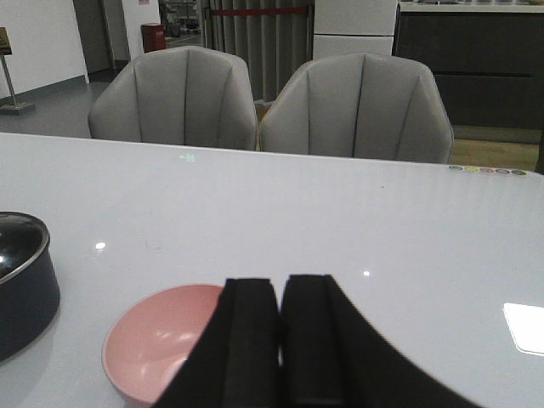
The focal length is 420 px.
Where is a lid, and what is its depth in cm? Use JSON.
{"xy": [23, 233], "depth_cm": 49.6}
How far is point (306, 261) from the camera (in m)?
0.552
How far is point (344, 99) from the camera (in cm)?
113.2
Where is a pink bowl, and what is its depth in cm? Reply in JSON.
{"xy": [151, 339], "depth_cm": 40.0}
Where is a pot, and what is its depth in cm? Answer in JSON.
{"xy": [29, 286], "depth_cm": 40.2}
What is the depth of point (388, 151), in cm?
110.0
